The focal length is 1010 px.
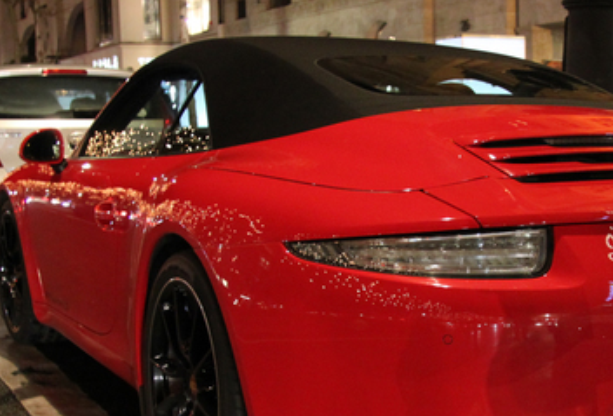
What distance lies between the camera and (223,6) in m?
42.1

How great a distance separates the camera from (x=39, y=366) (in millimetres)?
5033

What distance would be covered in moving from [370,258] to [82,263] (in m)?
1.99

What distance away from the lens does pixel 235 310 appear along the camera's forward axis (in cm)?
261

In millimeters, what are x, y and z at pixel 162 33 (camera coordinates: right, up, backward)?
(-6551, 7990, -47504)

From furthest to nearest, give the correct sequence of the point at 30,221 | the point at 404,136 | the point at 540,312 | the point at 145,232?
the point at 30,221 → the point at 145,232 → the point at 404,136 → the point at 540,312

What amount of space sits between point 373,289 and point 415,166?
0.38m

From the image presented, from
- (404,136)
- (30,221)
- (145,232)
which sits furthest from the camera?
(30,221)

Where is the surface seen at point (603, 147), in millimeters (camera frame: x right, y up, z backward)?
(791, 164, -2641)

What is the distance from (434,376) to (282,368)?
0.45 metres

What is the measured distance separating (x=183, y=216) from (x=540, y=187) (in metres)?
1.08

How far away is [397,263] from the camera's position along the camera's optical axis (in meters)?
2.28

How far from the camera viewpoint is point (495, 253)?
7.39 ft

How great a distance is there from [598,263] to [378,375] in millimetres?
562

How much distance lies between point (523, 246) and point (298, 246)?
544mm

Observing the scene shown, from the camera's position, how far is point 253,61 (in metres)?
3.29

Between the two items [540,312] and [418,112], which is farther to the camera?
[418,112]

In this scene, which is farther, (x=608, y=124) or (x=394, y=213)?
(x=608, y=124)

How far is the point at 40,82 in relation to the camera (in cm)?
819

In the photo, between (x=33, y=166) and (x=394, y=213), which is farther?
(x=33, y=166)

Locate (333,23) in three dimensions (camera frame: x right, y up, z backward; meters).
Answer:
(0.89, 5.94, -32.76)

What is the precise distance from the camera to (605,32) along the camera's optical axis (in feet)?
22.1

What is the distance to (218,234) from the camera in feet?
8.96
